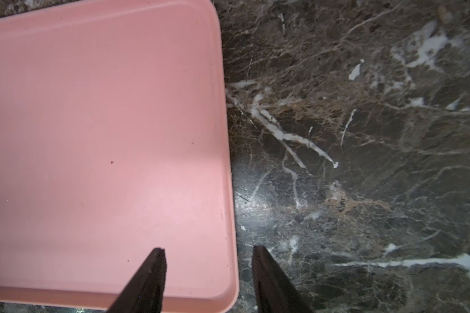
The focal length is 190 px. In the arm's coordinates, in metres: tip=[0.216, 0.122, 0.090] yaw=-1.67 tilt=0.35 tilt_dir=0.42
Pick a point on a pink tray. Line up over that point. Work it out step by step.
Pink tray: at (82, 145)
Where the gripper would land: (223, 193)
Offset right in the image ≈ -0.135 m
Offset up in the image ≈ 0.038 m
Image right, in the arm's axes = (cos(yaw), sin(yaw)) = (cos(-1.67), sin(-1.67)) = (-0.099, -0.995)
Image up, in the arm's axes = (-sin(yaw), cos(yaw)) = (0.995, -0.099)
Move = offset right × image right + offset up × image up = -0.135 × (-0.099, -0.995) + 0.038 × (0.995, -0.099) = (0.051, 0.131) m
Goal = tip + move = (0.216, 0.122) + (0.051, 0.131) = (0.267, 0.253) m
Length of the move = √(0.051² + 0.131²) = 0.141 m
Lined up before the move (within 0.02 m)? 0.141 ≥ 0.02, so no
